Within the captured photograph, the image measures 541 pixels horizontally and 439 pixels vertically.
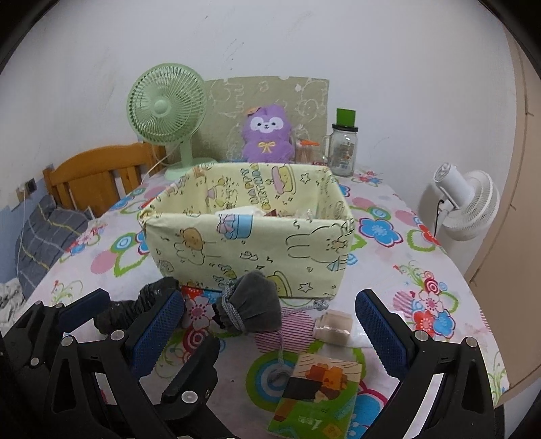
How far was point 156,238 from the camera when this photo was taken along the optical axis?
0.177 m

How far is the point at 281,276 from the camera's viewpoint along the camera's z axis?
192 mm

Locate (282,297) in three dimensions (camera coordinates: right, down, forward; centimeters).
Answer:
(1.5, 7.1, 21.8)

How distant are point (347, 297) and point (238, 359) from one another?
5.24 inches

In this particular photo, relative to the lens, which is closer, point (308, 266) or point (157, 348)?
point (157, 348)

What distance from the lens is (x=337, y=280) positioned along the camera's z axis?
189 mm

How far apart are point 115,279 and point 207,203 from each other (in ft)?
0.608

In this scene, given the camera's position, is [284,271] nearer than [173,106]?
Yes

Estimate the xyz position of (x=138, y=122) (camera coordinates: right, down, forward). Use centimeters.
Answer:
(-33.2, -27.8, 40.0)

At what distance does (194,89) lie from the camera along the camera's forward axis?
37.9 cm

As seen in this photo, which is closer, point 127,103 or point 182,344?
point 182,344

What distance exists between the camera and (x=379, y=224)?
335 mm

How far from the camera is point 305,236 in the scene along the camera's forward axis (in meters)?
0.162

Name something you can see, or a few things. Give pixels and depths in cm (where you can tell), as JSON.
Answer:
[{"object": "yellow cartoon-print fabric box", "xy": [203, 257], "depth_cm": 18.5}, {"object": "green fan", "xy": [169, 107], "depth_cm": 38.1}, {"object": "glass jar", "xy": [343, 148]}, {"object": "purple plush", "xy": [267, 134], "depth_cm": 51.8}, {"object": "white fan", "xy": [467, 199]}, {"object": "green packet", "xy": [318, 395], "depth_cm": 10.9}]

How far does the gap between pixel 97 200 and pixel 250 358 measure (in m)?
1.038

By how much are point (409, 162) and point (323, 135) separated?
353 mm

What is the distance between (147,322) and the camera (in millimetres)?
75

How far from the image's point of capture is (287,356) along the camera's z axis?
6.33 inches
